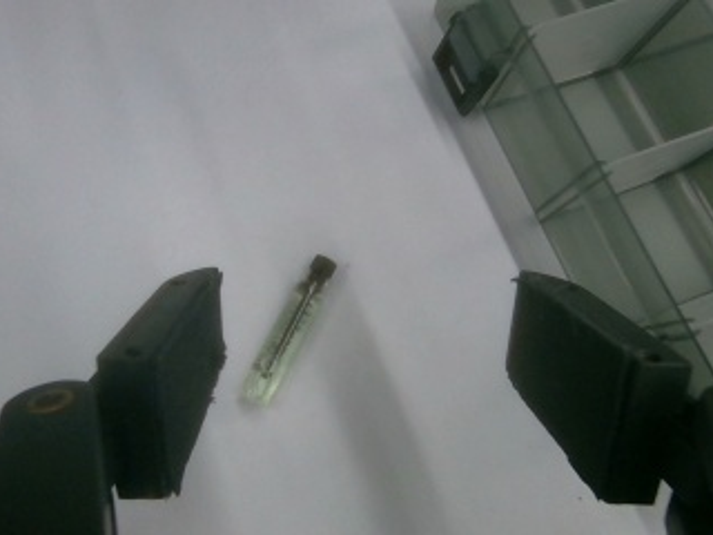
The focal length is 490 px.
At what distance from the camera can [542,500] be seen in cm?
15.7

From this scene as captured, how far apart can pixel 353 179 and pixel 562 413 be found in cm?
11.5

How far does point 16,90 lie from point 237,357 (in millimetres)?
129

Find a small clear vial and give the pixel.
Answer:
[292, 331]

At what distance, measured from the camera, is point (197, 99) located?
0.582ft

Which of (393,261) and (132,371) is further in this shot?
(393,261)

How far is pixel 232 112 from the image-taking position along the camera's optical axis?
178 mm

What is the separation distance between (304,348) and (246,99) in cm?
9.6

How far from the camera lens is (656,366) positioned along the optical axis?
67 mm

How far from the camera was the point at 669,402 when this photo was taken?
0.069m

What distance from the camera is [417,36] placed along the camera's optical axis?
197mm

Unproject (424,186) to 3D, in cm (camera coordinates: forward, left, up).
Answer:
(18.0, -2.5, 3.0)

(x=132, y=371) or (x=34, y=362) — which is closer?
(x=132, y=371)

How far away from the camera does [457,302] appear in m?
0.170

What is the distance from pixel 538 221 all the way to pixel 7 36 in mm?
211

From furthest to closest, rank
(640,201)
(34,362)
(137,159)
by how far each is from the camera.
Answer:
(640,201) → (137,159) → (34,362)

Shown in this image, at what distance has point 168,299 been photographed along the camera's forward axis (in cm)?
8.0

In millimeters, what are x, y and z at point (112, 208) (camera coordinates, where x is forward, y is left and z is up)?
(162, 85, 21)
